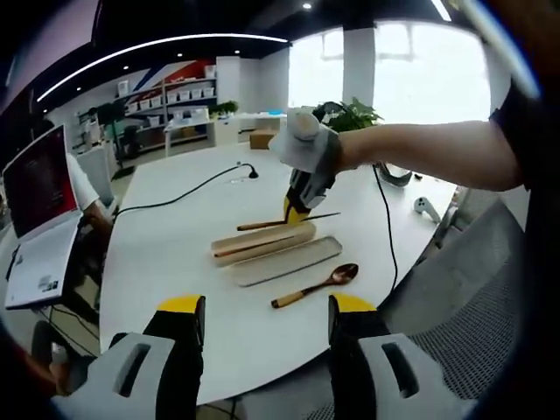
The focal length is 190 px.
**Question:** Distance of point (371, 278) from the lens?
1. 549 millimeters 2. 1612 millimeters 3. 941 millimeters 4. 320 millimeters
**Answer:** 4

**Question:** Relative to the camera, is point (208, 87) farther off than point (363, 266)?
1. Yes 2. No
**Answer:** 1

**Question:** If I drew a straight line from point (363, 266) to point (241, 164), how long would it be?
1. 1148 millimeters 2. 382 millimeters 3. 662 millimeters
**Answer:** 3

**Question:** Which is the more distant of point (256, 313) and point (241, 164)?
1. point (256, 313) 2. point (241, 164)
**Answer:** 2

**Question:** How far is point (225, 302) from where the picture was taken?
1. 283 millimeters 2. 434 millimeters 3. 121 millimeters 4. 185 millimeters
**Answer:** 1

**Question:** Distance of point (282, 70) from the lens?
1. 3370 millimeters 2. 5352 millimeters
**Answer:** 1

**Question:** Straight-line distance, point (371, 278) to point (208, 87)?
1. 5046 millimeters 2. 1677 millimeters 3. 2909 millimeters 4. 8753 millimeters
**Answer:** 1

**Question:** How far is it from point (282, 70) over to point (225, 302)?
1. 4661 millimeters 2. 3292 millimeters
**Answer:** 1

